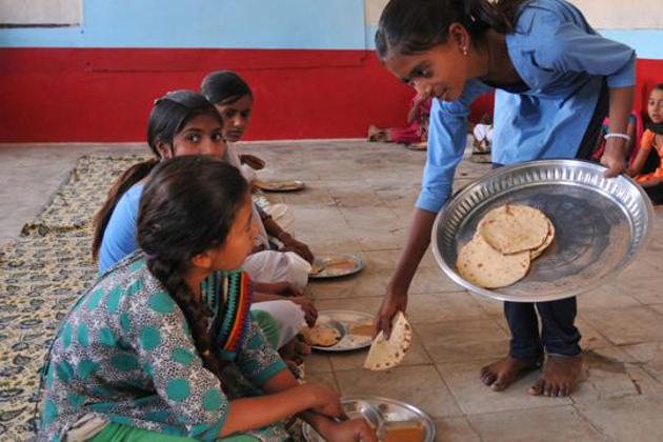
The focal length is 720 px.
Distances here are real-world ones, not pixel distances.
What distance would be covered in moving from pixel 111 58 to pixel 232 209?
19.3 feet

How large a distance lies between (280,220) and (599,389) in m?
1.72

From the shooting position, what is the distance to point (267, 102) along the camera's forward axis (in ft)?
23.0

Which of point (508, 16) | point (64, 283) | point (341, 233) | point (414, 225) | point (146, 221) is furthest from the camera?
point (341, 233)

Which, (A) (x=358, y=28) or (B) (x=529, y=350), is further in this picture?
(A) (x=358, y=28)

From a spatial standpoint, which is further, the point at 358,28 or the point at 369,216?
the point at 358,28

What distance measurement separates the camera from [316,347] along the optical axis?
96.5 inches

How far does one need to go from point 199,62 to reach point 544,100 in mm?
5435

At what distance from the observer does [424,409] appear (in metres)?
2.10

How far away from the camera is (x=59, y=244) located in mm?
3650

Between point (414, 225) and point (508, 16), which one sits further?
point (414, 225)

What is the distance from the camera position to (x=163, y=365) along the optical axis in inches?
52.6

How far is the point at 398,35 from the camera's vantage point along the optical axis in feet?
4.93

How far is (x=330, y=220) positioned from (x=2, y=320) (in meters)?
2.01

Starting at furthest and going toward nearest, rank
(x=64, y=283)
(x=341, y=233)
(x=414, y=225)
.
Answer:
1. (x=341, y=233)
2. (x=64, y=283)
3. (x=414, y=225)

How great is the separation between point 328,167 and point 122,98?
7.67 feet

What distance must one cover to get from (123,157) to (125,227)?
4483 mm

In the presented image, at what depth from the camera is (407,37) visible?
1.49 metres

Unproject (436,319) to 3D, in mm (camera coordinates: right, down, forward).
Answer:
(401, 377, 2750)

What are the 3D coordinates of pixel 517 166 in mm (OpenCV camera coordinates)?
(472, -138, 1824)

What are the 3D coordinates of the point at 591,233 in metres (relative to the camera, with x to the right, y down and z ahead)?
(0.60, 0.03, 1.64)

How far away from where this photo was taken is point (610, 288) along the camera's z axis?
3.00 metres

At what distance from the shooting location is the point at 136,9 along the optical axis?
668 cm
